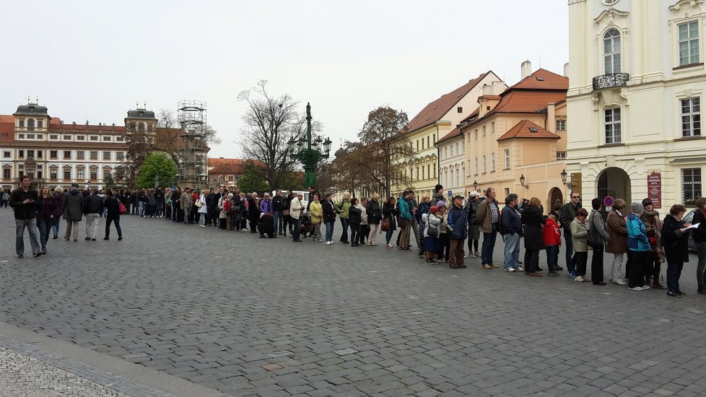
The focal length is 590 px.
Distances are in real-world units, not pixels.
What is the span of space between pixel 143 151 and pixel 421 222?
6945cm

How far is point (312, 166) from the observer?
30.1 m

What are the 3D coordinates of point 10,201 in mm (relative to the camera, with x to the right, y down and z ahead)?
(-8129, 60, 14078)

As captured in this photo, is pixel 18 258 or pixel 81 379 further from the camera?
pixel 18 258

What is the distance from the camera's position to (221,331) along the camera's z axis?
23.3 ft

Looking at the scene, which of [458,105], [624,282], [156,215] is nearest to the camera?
[624,282]

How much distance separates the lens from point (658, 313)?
8672 millimetres

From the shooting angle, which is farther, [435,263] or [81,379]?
[435,263]

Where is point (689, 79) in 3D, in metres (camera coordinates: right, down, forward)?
(18.22, -6.46, 32.09)

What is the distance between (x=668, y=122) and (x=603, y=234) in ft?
83.1

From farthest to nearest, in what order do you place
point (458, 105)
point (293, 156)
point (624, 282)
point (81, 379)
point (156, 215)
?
point (458, 105), point (156, 215), point (293, 156), point (624, 282), point (81, 379)

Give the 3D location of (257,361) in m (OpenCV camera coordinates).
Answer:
(-0.95, 1.62, 5.88)

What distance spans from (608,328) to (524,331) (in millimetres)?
1201

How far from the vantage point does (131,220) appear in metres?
32.8

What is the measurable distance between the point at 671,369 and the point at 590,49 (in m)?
33.8

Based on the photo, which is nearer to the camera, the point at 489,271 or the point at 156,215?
the point at 489,271

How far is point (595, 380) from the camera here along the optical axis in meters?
5.40

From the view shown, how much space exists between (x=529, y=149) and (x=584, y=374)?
156 ft

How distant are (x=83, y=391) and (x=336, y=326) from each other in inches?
131

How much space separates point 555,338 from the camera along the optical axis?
6.93 metres

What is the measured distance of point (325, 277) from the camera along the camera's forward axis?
39.2ft

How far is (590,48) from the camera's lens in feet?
118

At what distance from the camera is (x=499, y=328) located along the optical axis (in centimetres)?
742
